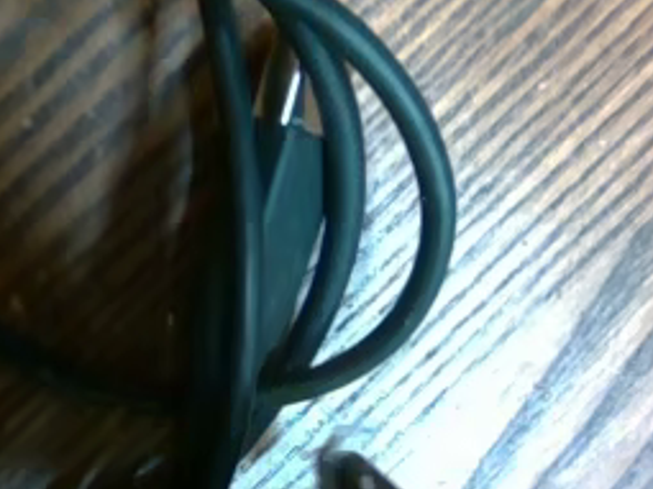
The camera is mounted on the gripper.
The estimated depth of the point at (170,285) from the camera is 3.8 in.
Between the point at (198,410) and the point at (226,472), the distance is 0.3 in.
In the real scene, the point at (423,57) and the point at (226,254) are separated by 1.3 in, point to point.
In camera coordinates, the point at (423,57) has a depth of 4.0 in.
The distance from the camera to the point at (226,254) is 3.6 in.
